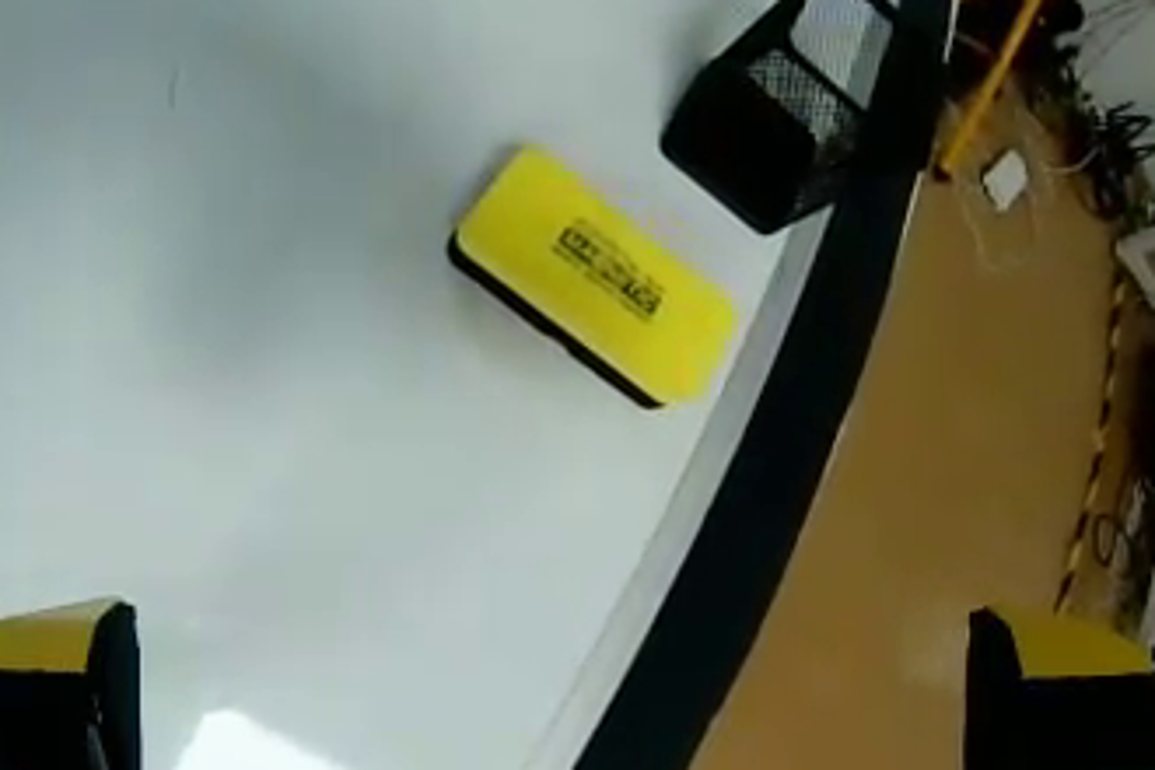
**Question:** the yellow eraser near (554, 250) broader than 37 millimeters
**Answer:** yes

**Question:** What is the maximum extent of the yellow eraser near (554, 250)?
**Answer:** 109 millimeters

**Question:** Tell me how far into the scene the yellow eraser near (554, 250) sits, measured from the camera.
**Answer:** 270 millimeters

